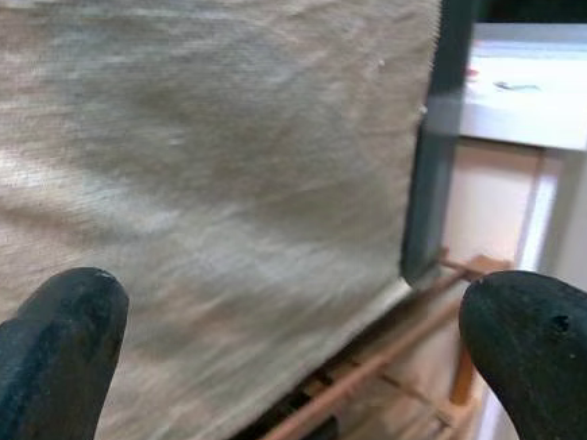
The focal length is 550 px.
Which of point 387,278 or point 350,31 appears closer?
point 350,31

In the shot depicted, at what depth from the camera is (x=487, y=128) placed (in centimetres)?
56.2

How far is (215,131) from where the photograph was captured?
22.8 centimetres

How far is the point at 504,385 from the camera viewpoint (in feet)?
0.305

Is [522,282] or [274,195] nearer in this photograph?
[522,282]

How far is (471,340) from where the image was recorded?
0.335ft

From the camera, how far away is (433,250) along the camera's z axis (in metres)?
0.484

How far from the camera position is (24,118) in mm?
171

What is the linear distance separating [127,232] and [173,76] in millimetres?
62

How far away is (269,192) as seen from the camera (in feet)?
0.868

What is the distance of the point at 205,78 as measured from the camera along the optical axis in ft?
0.716

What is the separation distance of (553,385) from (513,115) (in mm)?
513

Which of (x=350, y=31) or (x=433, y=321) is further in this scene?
(x=433, y=321)

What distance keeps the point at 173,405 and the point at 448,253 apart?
1.487 feet

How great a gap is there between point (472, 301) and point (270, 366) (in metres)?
0.209

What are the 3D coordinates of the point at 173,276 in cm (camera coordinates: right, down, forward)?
(-5.1, 2.4, 22.4)

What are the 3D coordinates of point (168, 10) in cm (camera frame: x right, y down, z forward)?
(-4.7, -7.7, 19.9)

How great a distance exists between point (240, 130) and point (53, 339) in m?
0.182

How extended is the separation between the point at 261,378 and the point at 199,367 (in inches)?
2.00

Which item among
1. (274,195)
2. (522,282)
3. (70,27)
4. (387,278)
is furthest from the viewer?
(387,278)

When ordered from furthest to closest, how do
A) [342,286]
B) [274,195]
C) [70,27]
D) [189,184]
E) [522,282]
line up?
[342,286], [274,195], [189,184], [70,27], [522,282]

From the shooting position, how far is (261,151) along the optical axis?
0.252 meters

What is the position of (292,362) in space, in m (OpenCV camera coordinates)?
(-0.002, 0.083, 0.310)
